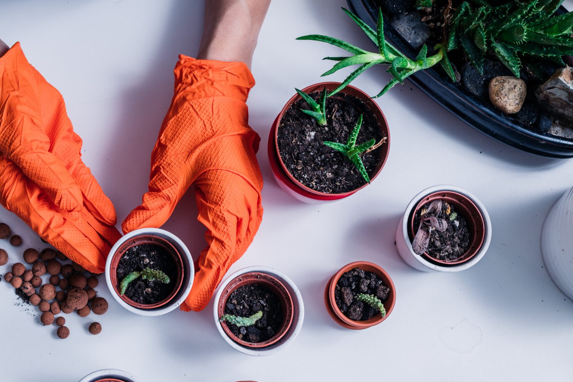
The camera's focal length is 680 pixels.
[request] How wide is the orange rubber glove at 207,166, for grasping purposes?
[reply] Approximately 3.2 in.
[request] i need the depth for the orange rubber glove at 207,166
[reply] The camera is 20.7 in from the orange rubber glove at 207,166.
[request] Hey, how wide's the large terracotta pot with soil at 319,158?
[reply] That'd be about 3.9 in.
